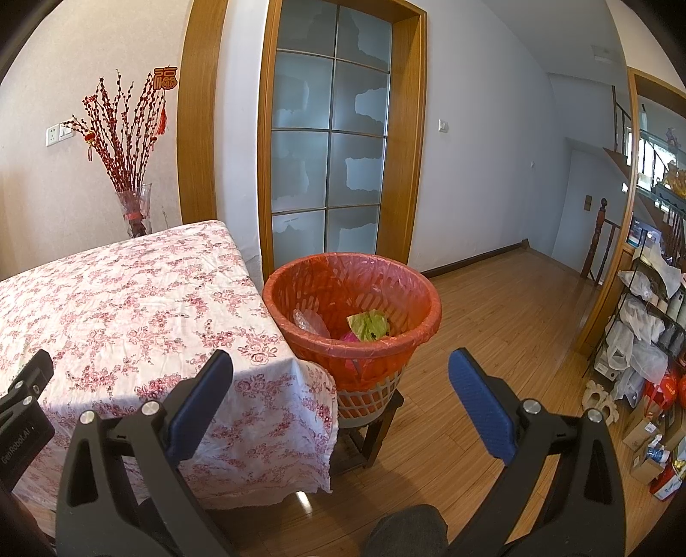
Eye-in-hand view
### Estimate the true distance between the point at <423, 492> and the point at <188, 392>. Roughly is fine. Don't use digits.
ninety-eight centimetres

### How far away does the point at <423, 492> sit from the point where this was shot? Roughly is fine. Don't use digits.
sixty-seven centimetres

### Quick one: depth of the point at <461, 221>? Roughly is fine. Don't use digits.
two hundred nine centimetres

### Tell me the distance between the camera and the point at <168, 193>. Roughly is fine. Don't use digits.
ninety centimetres

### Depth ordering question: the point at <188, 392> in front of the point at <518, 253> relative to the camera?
yep

